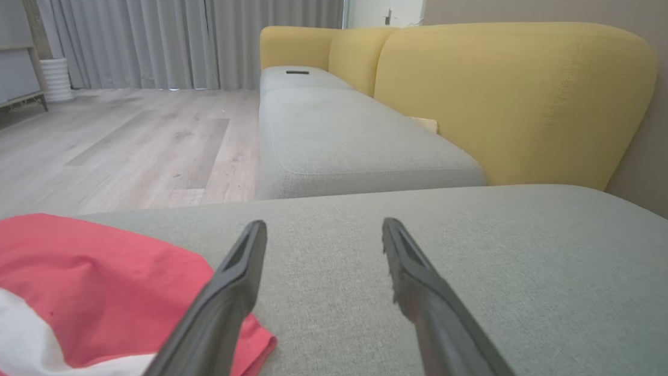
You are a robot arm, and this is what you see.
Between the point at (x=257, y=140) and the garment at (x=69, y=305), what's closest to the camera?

That would be the garment at (x=69, y=305).

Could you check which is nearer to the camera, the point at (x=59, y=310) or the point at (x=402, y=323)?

The point at (x=59, y=310) is in front.

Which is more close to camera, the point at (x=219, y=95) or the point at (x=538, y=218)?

The point at (x=538, y=218), by the look of it.

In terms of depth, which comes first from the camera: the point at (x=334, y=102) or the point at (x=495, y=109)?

It's the point at (x=495, y=109).

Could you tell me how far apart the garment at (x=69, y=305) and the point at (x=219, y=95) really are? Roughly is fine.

About 3269 mm, straight-line.

